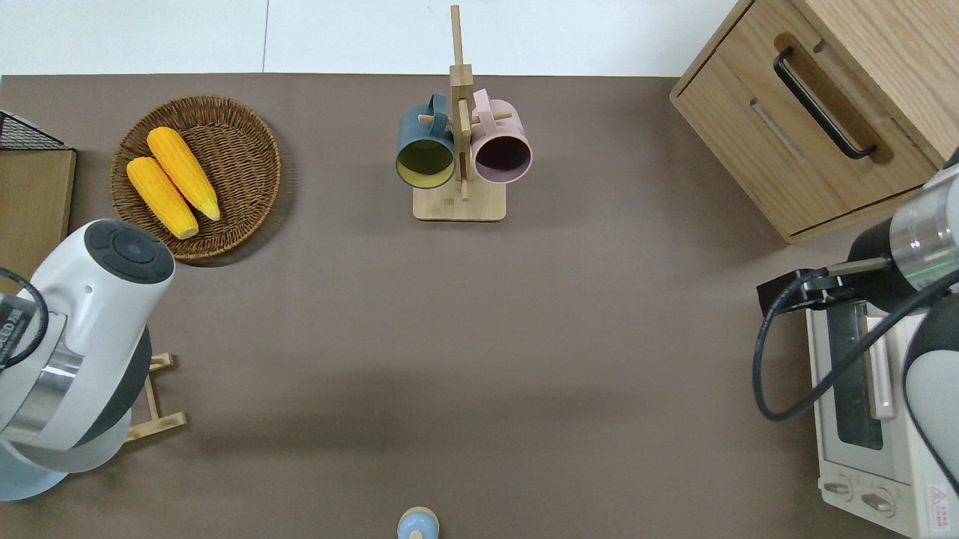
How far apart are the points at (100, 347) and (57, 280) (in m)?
0.07
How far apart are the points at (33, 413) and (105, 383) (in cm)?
4.3
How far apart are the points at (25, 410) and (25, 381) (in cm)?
2.1
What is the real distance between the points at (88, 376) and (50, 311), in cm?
6.0
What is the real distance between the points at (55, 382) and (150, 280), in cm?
9.4
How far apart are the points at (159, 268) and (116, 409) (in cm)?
11.4
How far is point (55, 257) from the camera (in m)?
0.41
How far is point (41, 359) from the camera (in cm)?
36.3
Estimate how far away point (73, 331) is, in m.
0.38
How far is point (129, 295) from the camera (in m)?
0.41
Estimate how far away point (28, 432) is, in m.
0.37
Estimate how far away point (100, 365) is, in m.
0.39
